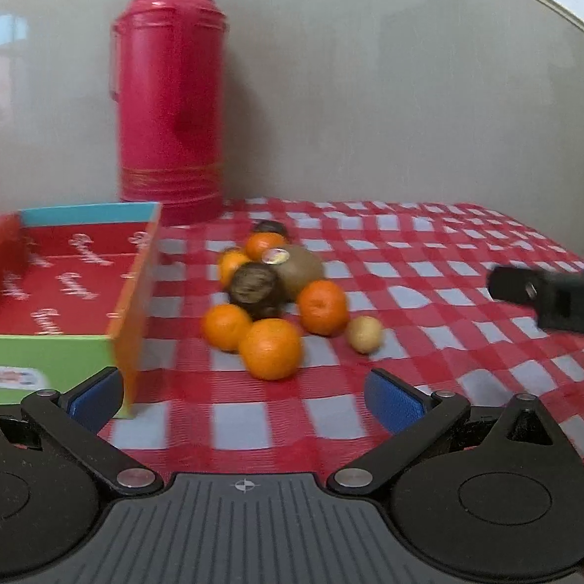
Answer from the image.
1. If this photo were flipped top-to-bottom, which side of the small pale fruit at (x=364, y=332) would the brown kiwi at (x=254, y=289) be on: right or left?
left
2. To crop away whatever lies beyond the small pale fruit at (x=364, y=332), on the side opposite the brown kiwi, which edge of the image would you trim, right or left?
right
